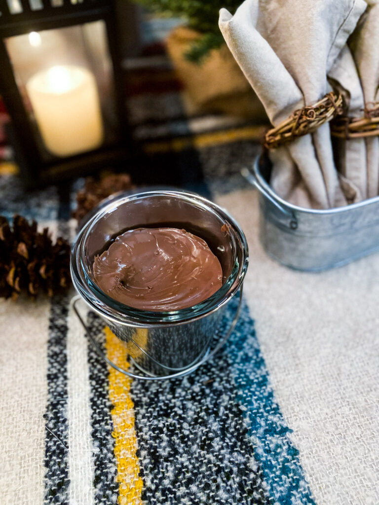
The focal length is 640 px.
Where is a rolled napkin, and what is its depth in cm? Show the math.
Position in the image: (354, 110)
Edges: (344, 46), (355, 202)
Apparent size = √((355 - 344)² + (202 - 46)²) = 156 px
Real size ≈ 12.1 cm
Distance = focal length × real size / apparent size = 640 × 12.1 / 156 = 49.6 cm
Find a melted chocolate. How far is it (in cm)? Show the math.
Position in the image: (158, 269)
Edges: (93, 267), (222, 271)
Apparent size = √((222 - 93)² + (271 - 267)²) = 129 px
Real size ≈ 8.8 cm
Distance = focal length × real size / apparent size = 640 × 8.8 / 129 = 43.7 cm
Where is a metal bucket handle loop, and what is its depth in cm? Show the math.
Position in the image: (155, 377)
Edges: (91, 343), (222, 346)
Apparent size = √((222 - 91)² + (346 - 343)²) = 131 px
Real size ≈ 9.6 cm
Distance = focal length × real size / apparent size = 640 × 9.6 / 131 = 46.9 cm
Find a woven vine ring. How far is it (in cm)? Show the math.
Position in the image: (304, 121)
Edges: (264, 145), (342, 98)
Apparent size = √((342 - 264)² + (145 - 98)²) = 91 px
Real size ≈ 6.5 cm
Distance = focal length × real size / apparent size = 640 × 6.5 / 91 = 45.7 cm
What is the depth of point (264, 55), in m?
0.441
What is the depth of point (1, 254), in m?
0.492
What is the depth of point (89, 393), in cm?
46.8
